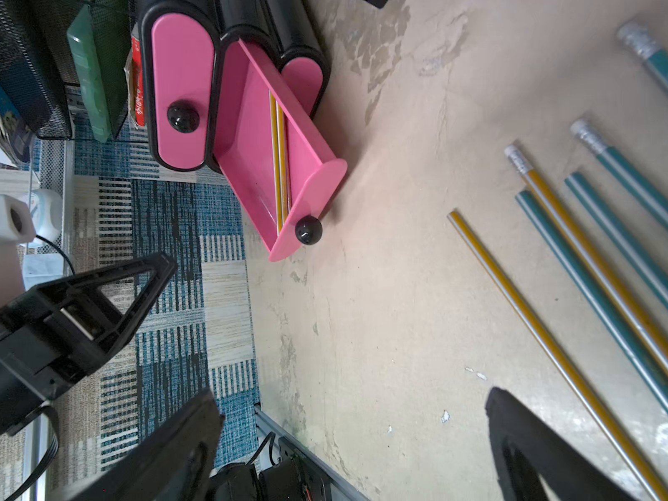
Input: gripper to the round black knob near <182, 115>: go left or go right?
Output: Left.
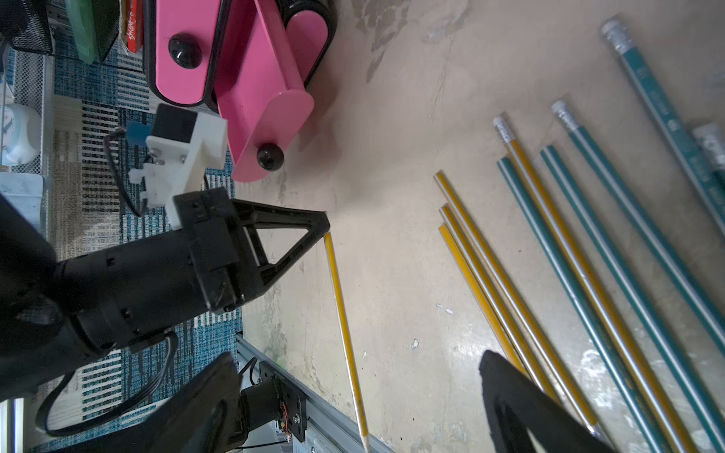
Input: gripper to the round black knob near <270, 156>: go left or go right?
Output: Left.
